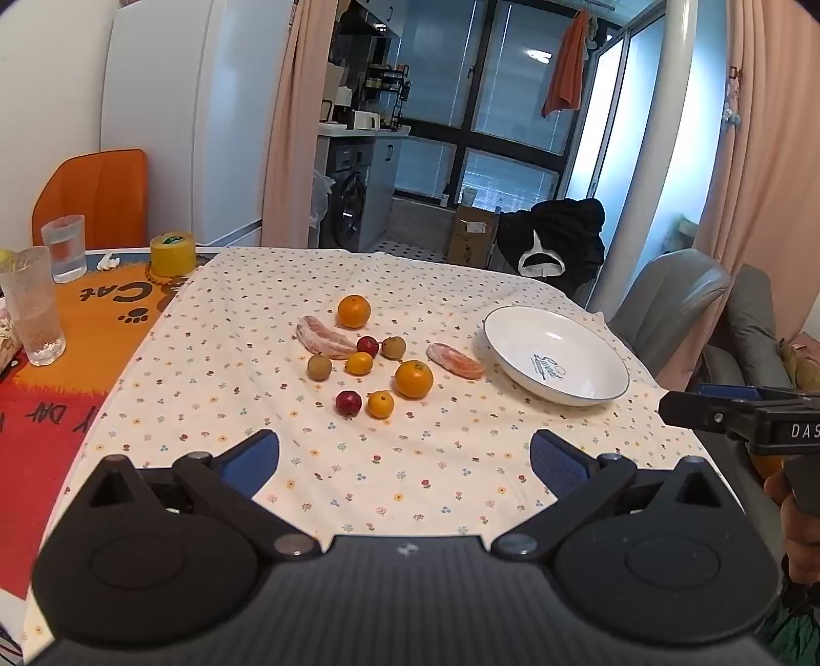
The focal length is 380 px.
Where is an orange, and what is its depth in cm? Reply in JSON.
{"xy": [414, 378], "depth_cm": 38.2}
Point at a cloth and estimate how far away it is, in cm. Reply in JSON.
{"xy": [568, 225], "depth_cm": 130.7}
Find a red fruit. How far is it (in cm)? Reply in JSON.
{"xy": [348, 401], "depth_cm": 34.6}
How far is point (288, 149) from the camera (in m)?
1.189
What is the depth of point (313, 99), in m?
1.171
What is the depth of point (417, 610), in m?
0.045
